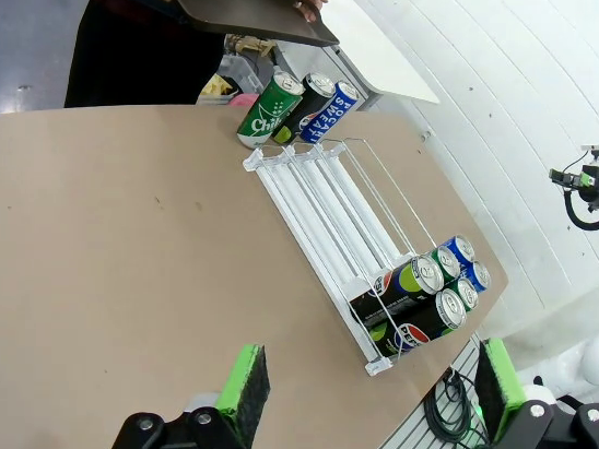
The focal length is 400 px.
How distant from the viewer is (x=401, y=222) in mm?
805

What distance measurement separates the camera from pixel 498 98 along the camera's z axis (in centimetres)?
167.0

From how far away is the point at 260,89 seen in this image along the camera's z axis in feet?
7.210

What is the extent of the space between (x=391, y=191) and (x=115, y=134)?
579 millimetres

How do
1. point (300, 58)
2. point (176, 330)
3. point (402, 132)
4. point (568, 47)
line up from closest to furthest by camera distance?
point (176, 330), point (402, 132), point (568, 47), point (300, 58)

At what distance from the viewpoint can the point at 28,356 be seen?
0.302 meters

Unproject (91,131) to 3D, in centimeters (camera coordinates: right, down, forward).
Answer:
(-28.0, -12.5, 47.3)

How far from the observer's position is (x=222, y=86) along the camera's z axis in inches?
78.41

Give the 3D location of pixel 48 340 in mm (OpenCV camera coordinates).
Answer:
(-246, 112, 322)

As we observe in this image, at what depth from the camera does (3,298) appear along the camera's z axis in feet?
1.021

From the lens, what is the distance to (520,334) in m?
1.784

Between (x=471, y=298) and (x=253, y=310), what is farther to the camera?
(x=471, y=298)

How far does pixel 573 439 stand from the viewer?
7.3 cm

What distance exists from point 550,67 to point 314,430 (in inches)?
70.96

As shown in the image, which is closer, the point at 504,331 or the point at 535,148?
the point at 535,148

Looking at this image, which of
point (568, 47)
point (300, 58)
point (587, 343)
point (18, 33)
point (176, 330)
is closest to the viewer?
point (176, 330)

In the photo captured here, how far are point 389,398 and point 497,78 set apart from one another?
1681 mm

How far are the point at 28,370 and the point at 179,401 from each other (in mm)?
159

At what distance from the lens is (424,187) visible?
0.969 metres

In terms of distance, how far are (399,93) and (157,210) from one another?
1030mm

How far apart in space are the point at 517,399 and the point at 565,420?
1.6 cm

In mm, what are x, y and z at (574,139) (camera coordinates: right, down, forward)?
(1231, -388, 1452)

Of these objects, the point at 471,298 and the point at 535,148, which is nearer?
the point at 471,298
